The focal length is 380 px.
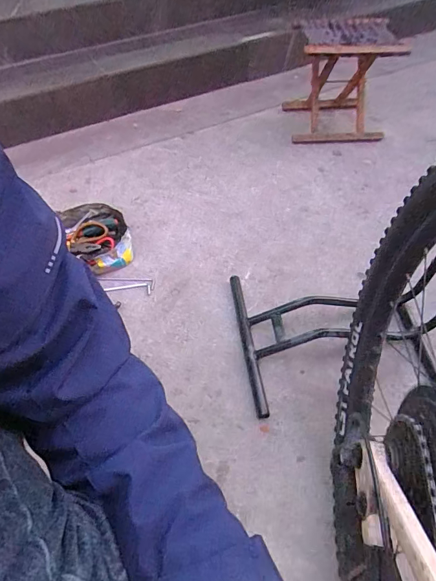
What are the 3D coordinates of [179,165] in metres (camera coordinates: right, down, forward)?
(-0.125, -0.406, 1.242)

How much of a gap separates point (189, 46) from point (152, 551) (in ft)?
5.22

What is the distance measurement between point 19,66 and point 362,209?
1.37 meters

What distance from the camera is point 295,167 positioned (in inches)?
45.79

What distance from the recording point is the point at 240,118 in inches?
54.28

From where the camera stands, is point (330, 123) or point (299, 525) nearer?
point (299, 525)

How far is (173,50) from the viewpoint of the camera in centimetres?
140.7

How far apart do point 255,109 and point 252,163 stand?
0.30m

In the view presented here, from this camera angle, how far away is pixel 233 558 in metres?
0.25

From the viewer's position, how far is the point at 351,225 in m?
1.01

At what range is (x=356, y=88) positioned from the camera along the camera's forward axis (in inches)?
46.30

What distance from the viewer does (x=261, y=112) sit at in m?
1.36

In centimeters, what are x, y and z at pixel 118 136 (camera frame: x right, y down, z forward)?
(-35.8, -55.4, 138.1)

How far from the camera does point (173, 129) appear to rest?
1350mm

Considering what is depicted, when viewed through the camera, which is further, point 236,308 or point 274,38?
point 274,38

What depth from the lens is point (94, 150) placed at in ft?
4.44

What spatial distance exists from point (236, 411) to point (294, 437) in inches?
4.66

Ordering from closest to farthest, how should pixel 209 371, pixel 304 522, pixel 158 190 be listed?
pixel 304 522 < pixel 209 371 < pixel 158 190

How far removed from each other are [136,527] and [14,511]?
3.16 inches

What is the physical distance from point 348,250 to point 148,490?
32.89 inches

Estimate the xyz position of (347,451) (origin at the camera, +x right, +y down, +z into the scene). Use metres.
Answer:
(0.136, 0.170, 0.403)

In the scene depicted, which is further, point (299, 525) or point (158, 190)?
point (158, 190)

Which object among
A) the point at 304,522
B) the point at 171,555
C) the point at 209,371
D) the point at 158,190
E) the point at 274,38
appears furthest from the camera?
the point at 274,38
